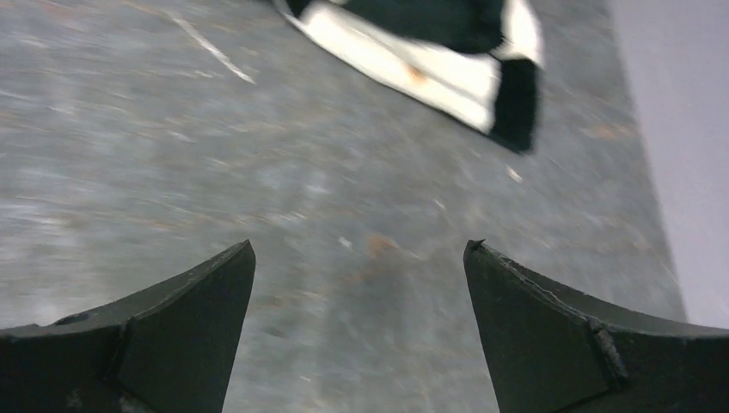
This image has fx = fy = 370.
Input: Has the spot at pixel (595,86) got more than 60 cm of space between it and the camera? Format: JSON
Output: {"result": false}
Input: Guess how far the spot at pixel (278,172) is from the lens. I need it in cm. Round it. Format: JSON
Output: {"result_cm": 23}
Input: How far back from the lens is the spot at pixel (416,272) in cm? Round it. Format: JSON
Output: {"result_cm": 24}
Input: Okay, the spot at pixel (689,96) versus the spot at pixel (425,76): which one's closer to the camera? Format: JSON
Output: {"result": "spot at pixel (425,76)"}
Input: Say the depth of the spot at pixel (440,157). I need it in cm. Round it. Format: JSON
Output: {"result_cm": 27}
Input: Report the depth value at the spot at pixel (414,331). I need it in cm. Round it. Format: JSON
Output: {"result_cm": 22}
